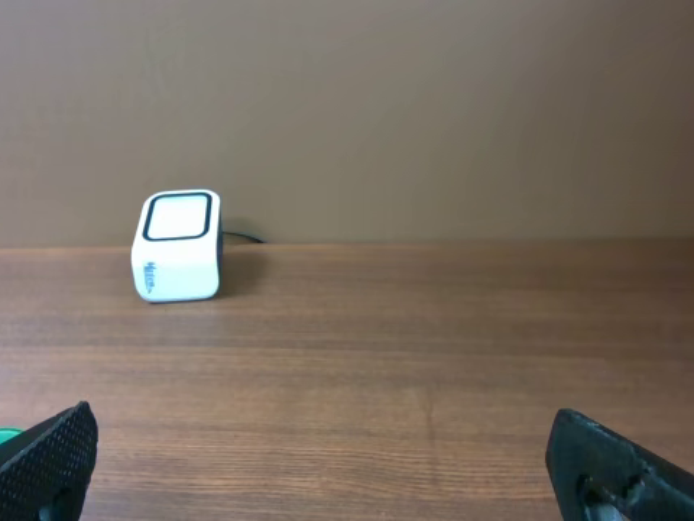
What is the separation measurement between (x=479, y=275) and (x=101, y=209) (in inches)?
19.50

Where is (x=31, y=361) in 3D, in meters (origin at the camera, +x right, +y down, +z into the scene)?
(-0.286, 0.091, 0.407)

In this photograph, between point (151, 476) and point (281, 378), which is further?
point (281, 378)

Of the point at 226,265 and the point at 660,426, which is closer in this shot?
the point at 660,426

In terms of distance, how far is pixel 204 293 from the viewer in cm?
49.7

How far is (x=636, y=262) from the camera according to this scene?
576mm

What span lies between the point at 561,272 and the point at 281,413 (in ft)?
1.223

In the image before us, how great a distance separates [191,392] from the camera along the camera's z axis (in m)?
0.371

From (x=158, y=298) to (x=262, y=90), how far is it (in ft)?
0.883

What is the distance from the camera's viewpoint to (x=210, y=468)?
0.307m

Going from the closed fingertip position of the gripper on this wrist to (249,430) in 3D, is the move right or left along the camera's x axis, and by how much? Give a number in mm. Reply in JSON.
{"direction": "left", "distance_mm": 66}

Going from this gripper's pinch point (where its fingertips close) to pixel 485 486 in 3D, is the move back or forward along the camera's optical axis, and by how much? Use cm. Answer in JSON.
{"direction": "forward", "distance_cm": 20.3}

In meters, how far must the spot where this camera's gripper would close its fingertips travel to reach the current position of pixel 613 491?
0.051

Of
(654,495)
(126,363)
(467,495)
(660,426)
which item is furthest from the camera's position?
(126,363)

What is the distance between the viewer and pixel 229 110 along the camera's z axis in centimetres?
56.0

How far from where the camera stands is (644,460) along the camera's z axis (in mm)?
72

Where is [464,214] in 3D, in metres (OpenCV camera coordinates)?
(0.153, -0.060, 0.622)

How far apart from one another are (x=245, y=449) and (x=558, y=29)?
0.531 m

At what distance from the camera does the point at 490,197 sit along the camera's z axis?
612 millimetres

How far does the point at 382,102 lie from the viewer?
1.829 ft

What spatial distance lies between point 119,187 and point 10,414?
336mm

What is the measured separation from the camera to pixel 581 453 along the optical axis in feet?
0.279

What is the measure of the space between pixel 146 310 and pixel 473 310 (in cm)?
33.9

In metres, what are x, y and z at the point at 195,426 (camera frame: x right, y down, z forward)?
(-0.112, 0.122, 0.341)

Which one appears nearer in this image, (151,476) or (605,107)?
(151,476)

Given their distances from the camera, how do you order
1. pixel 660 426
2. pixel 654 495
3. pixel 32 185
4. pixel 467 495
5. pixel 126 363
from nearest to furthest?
pixel 654 495
pixel 467 495
pixel 660 426
pixel 126 363
pixel 32 185

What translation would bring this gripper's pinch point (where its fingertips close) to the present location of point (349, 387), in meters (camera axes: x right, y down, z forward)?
(0.007, 0.067, 0.284)
